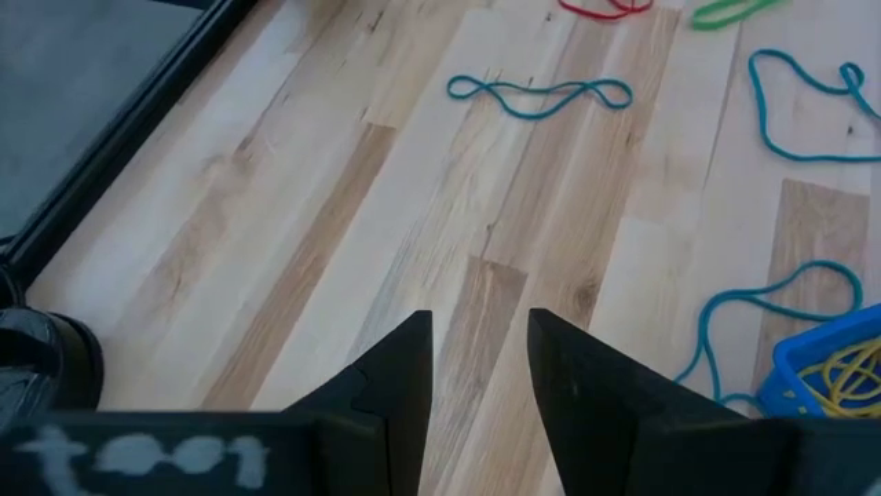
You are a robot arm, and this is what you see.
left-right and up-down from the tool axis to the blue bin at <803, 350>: right 148 millimeters, down 52 millimeters
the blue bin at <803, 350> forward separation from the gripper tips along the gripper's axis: 72 millimeters
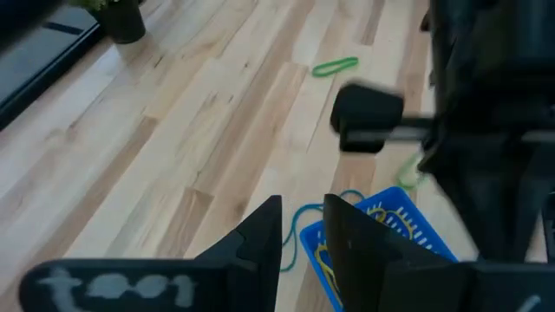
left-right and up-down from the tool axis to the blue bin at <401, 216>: right 112 millimeters, down 94 millimeters
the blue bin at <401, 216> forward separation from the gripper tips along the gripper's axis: 148 millimeters
